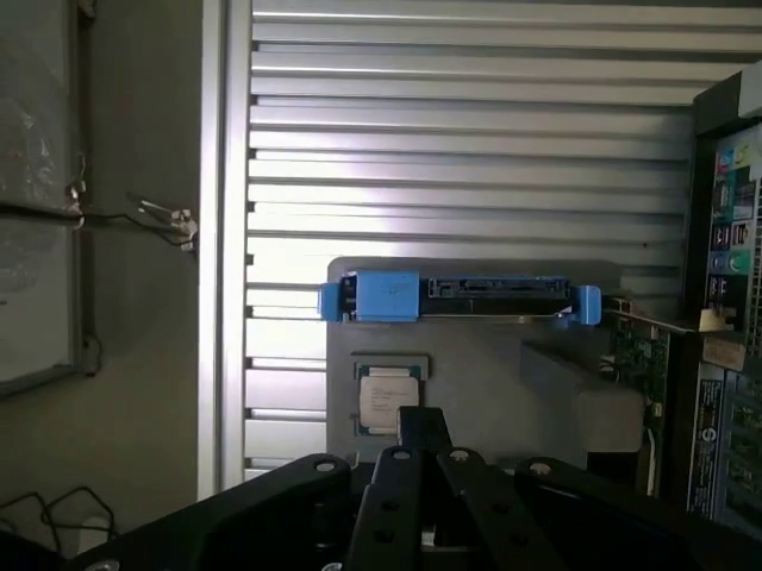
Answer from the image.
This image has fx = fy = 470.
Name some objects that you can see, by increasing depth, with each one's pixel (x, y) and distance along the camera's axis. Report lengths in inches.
- blue hard drive caddy: [361, 295]; 7.7 in
- green circuit board: [639, 351]; 11.4 in
- green circuit board: [745, 437]; 12.2 in
- gray plastic tray: [476, 378]; 13.7 in
- black cable: [23, 212]; 17.6 in

